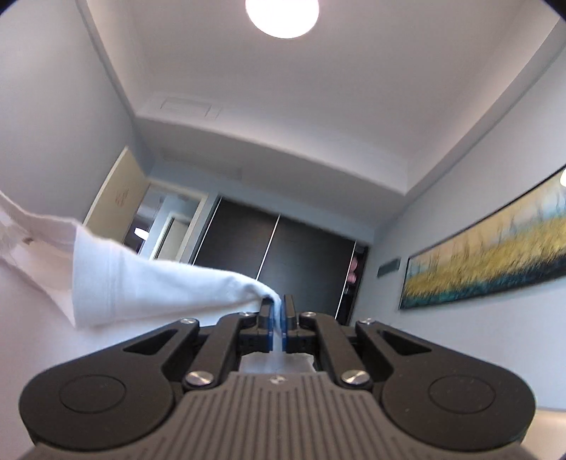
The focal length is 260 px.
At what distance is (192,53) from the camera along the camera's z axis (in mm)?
1605

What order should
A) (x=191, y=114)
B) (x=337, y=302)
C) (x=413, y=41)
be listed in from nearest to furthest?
(x=413, y=41)
(x=191, y=114)
(x=337, y=302)

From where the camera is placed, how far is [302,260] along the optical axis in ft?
8.556

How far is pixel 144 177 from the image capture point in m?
2.491

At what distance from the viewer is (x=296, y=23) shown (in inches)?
43.38

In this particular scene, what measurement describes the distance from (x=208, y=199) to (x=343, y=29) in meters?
2.050

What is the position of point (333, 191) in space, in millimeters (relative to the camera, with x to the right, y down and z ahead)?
(461, -438, 2305)

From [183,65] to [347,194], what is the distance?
1813 millimetres

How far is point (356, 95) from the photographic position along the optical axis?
1595 millimetres

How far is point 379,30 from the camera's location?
107.5 cm

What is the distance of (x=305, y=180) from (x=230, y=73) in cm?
112.7

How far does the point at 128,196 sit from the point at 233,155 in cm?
117.1

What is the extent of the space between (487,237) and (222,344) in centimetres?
136.4

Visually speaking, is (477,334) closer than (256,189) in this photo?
Yes

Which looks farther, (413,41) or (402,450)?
(413,41)

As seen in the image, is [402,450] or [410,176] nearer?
[402,450]

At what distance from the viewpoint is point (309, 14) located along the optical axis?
3.346 ft

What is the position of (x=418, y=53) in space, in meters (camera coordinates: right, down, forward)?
(0.805, -1.094, 1.106)

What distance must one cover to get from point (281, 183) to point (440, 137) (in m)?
1.471

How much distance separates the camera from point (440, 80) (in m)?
1.194

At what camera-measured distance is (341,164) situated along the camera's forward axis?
1985 millimetres

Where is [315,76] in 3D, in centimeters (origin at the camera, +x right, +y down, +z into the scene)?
(23.8, -113.0, 156.4)

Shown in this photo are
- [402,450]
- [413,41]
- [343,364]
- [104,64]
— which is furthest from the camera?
[104,64]
